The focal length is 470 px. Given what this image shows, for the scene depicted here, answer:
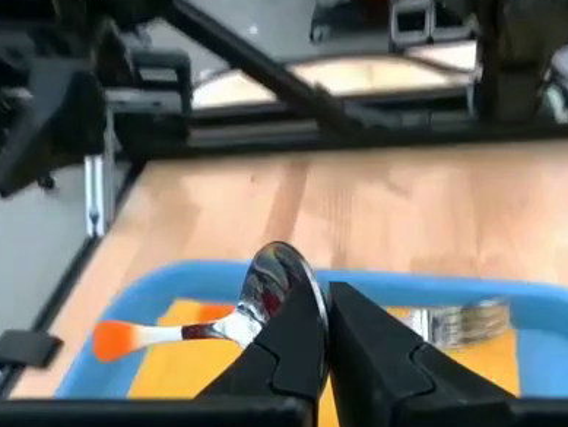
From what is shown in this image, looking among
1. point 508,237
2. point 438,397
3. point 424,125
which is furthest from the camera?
point 424,125

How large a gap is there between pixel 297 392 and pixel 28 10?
27.0 centimetres

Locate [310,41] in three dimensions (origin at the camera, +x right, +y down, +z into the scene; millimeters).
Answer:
(126, -835, 2318)

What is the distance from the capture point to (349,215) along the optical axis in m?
0.392

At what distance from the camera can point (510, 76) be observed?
37.8 cm

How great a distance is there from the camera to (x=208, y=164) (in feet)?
1.602

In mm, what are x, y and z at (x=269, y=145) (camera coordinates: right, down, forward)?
(-15, -67, 468)

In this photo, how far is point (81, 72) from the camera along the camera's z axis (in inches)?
9.49

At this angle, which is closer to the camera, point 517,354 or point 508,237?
point 517,354

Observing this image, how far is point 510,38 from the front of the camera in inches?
13.76

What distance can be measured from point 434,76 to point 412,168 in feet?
0.487

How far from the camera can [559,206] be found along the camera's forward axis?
351 mm

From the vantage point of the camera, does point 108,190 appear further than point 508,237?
Yes

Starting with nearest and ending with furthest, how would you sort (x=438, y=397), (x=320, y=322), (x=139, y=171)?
(x=438, y=397)
(x=320, y=322)
(x=139, y=171)

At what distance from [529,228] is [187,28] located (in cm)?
31.0

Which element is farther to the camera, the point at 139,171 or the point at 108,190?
the point at 139,171

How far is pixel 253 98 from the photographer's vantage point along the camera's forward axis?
527 millimetres

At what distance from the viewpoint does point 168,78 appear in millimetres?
271

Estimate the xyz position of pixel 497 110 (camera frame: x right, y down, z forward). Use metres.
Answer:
(0.178, -0.086, 0.400)

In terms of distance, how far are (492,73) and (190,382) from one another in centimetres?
32.6

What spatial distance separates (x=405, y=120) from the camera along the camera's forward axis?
1.404 ft

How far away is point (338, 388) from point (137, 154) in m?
0.461
